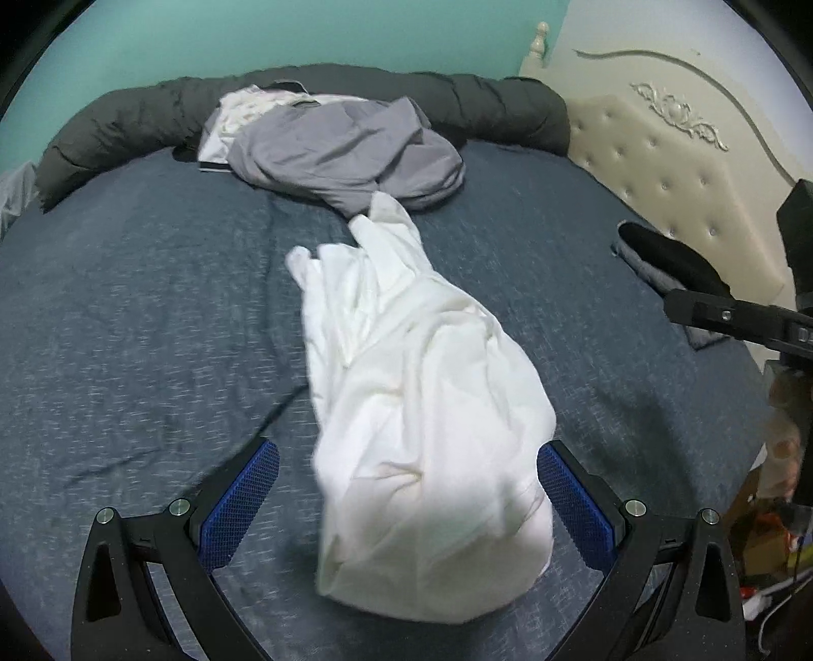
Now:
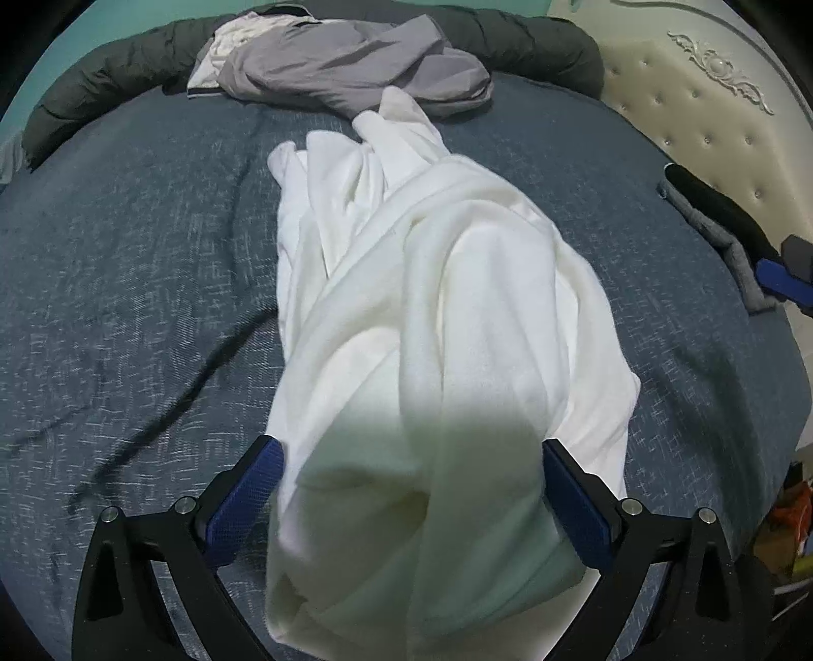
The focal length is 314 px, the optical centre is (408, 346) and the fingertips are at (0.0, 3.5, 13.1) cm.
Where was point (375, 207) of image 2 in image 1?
[374, 313]
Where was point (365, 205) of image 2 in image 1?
[366, 310]
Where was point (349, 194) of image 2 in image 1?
[355, 301]
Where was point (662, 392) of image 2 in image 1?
[588, 428]
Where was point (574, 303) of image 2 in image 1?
[512, 377]
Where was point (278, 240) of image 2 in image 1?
[305, 334]
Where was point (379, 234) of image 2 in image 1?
[380, 338]
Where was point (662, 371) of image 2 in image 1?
[590, 413]
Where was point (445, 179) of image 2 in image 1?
[423, 296]
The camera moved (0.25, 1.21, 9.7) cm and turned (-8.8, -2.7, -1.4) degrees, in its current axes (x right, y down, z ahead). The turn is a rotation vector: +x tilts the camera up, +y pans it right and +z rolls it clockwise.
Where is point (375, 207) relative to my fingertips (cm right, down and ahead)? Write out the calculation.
Match in image 1: (374, 313)
Lens distortion: too large to triangulate
Depth: about 19.2 cm
Right of the camera: about -2.2 cm
Down from the camera: about -9.1 cm
Offset = (right, down, depth) - fingertips = (-2.2, -9.1, 19.2) - (0.0, 3.5, 13.1) = (-2.2, -12.6, 6.1) cm
Between the fingers? no
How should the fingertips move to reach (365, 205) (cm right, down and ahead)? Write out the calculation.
Match in image 1: (366, 310)
Lens distortion: too large to triangulate
Depth: about 19.0 cm
Right of the camera: about -2.9 cm
Down from the camera: about -9.3 cm
Offset = (right, down, depth) - fingertips = (-2.9, -9.3, 19.0) - (0.0, 3.5, 13.1) = (-2.9, -12.8, 5.9) cm
Between the fingers? no
